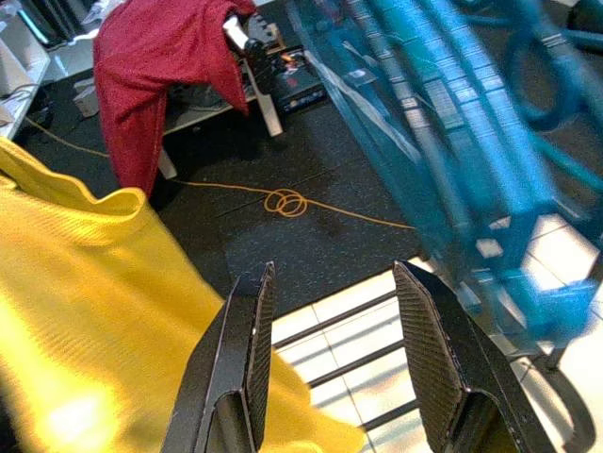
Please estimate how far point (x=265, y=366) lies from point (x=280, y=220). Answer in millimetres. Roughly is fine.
1054 mm.
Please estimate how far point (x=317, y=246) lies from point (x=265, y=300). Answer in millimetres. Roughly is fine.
944 mm.
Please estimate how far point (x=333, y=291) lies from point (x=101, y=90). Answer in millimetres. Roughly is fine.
872 mm.
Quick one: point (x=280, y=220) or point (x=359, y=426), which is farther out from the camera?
Point (x=280, y=220).
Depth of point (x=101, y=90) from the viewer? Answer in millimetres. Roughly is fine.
1103 mm.
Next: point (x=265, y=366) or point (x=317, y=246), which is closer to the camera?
Point (x=265, y=366).
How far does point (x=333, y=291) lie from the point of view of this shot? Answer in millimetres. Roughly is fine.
916 mm.
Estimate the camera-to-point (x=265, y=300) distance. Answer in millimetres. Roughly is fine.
94 mm.
